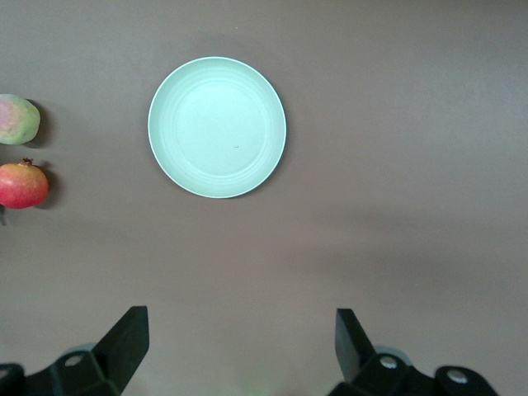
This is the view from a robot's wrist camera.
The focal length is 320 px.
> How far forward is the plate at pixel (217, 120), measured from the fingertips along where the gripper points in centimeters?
39.7 cm
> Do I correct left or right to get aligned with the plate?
left
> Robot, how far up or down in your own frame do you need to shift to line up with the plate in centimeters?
up by 14.9 cm
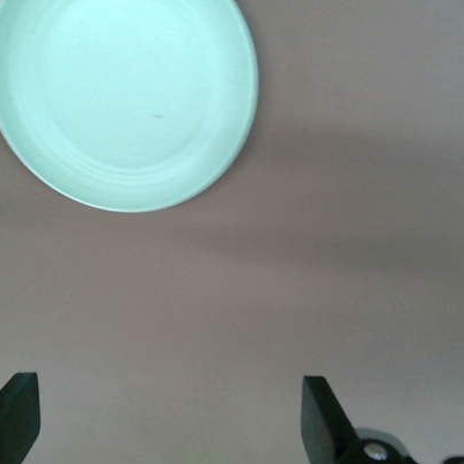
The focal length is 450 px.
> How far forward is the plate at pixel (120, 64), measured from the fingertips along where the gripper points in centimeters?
24.9 cm
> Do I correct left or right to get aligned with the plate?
left
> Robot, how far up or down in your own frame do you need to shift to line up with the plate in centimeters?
up by 17.1 cm
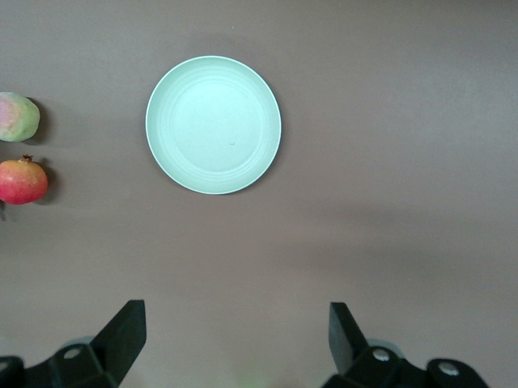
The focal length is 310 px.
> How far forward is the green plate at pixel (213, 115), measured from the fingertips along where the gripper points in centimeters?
39.7 cm
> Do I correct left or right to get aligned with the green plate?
left
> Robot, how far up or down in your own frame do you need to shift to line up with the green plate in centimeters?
up by 15.3 cm
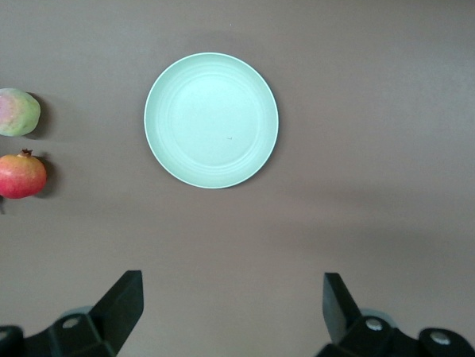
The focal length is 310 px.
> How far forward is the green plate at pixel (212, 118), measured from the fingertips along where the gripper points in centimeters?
38.9 cm
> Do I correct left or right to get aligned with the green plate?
left
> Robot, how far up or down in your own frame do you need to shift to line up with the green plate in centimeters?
up by 10.2 cm
